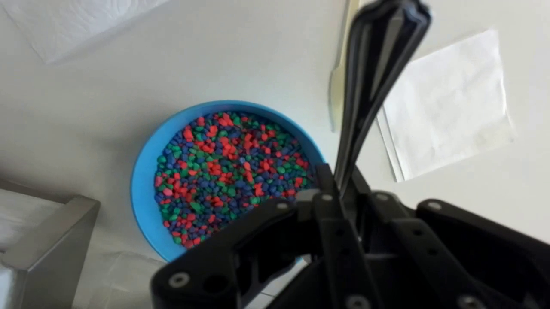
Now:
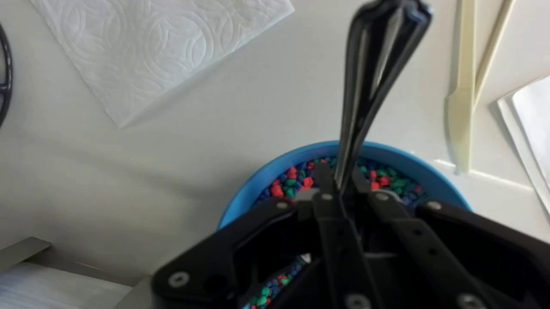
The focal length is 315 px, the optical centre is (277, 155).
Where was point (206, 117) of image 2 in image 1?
[131, 64]
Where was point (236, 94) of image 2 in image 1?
[159, 46]
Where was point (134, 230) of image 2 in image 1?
[64, 156]
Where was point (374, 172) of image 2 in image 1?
[263, 126]
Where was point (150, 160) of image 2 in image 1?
[78, 97]
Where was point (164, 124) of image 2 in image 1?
[91, 66]
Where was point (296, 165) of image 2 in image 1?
[204, 115]
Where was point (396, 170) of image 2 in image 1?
[280, 126]
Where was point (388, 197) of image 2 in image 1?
on the gripper
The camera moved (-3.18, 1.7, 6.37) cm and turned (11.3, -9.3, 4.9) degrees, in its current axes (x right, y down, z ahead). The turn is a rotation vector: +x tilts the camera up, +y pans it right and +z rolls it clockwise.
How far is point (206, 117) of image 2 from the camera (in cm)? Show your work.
Same point in image 1: (131, 64)
Lens distortion: small
With the camera's turn undone = (131, 64) rotated by (-11.3, 9.3, -4.9) degrees = (189, 141)
Parallax in y = 141 - 117 = 24 px
Pixels from centre = 141 - 155 = -14 px
Depth = (focal length * move down - pixels from centre * move ahead) / parallax = (315 * 1.7 - (-14) * 6.37) / 24 = (535.5 - (-89.18)) / 24 = 624.68 / 24 = 26.0 cm
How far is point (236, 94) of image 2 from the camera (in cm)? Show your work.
Same point in image 1: (159, 46)
Lens distortion: small
With the camera's turn undone = (159, 46) rotated by (-11.3, 9.3, -4.9) degrees = (213, 123)
Parallax in y = 123 - 94 = 29 px
Pixels from centre = 123 - 155 = -32 px
Depth = (focal length * move down - pixels from centre * move ahead) / parallax = (315 * 1.7 - (-32) * 6.37) / 29 = (535.5 - (-203.84)) / 29 = 739.34 / 29 = 25.5 cm
